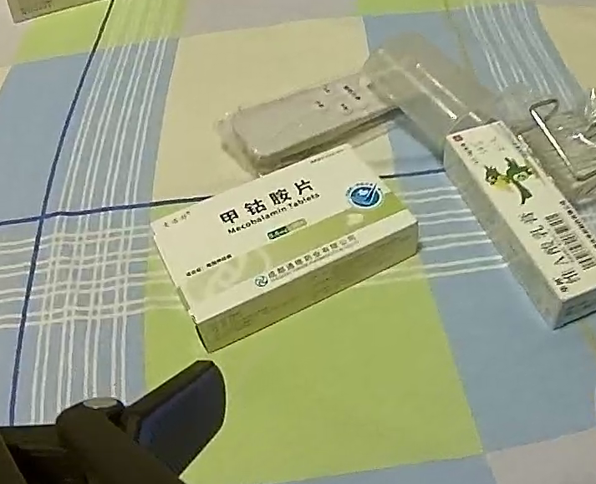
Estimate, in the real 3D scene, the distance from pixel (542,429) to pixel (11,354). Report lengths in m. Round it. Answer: 0.26 m.
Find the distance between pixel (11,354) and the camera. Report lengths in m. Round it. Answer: 0.30 m.
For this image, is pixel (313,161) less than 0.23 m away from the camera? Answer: No.
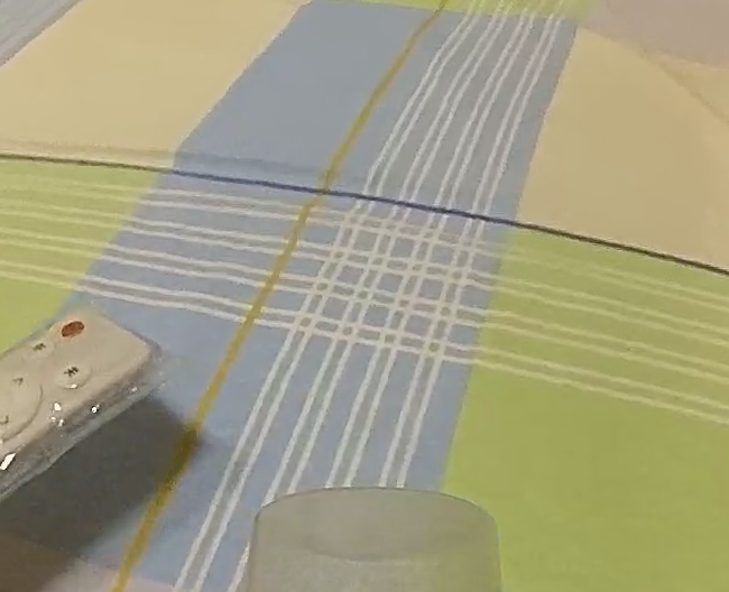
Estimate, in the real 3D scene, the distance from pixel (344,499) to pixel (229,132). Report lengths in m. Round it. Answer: 0.25 m.
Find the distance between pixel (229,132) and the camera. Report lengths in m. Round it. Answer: 0.36 m.
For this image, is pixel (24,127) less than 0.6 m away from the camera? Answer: Yes.
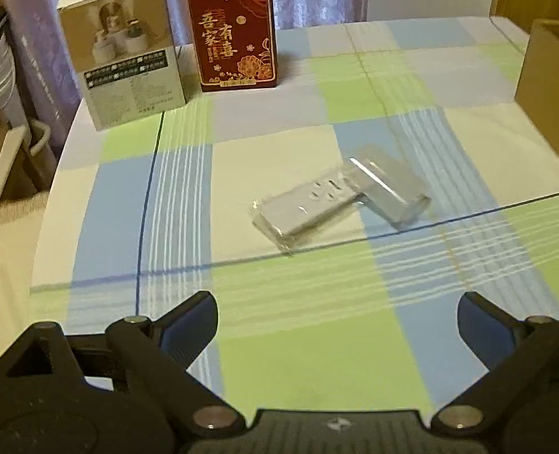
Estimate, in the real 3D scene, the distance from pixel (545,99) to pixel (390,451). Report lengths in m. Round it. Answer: 0.51 m.
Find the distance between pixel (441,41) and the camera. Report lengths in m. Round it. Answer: 0.61 m.
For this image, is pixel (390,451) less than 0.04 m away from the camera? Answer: No.
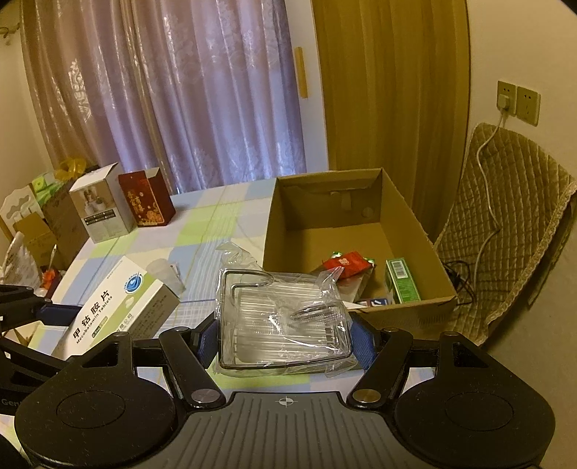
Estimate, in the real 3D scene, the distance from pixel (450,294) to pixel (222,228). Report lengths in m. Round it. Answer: 0.51 m.
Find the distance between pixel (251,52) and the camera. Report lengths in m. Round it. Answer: 1.26 m.
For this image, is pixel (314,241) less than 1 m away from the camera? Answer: Yes.
